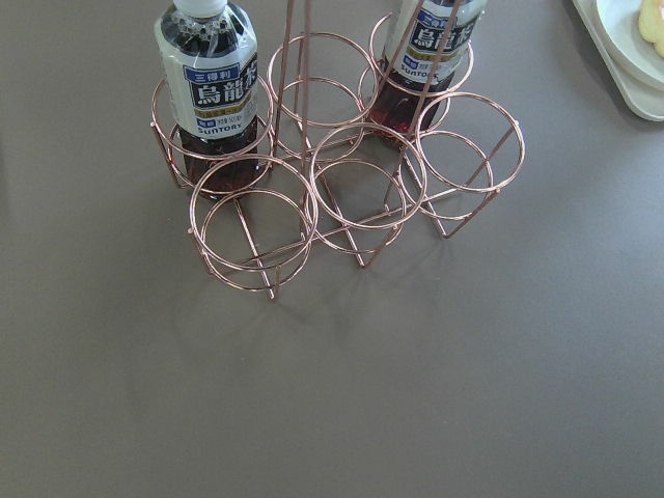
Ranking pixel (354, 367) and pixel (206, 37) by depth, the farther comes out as pixel (354, 367).
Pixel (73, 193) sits 434 millimetres from the camera.
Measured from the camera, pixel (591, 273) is 476 millimetres away.
